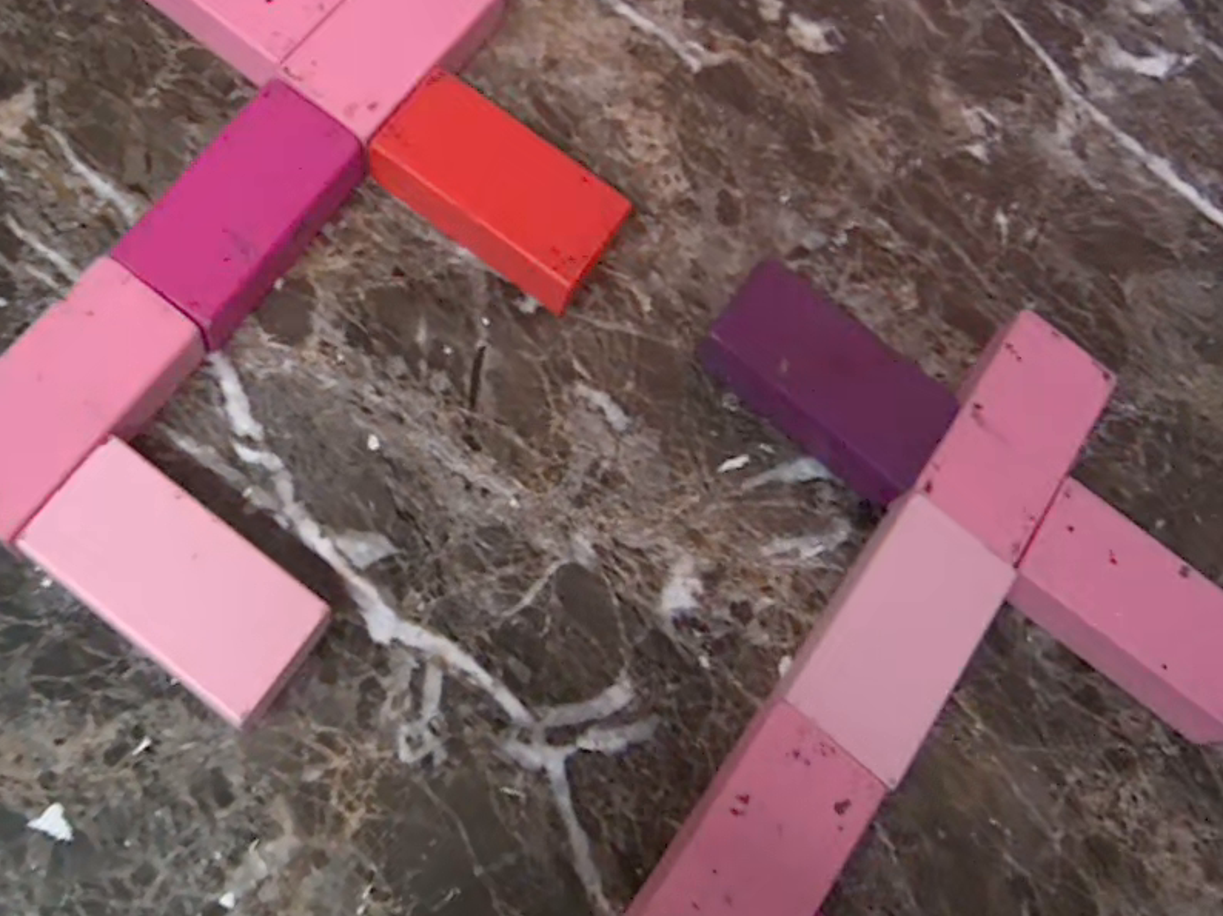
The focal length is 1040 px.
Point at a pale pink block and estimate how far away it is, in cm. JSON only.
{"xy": [148, 556], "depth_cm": 21.9}
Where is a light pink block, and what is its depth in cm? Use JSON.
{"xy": [887, 651], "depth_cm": 23.4}
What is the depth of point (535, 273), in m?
0.256
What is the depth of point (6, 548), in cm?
22.9
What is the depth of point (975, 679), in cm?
25.1
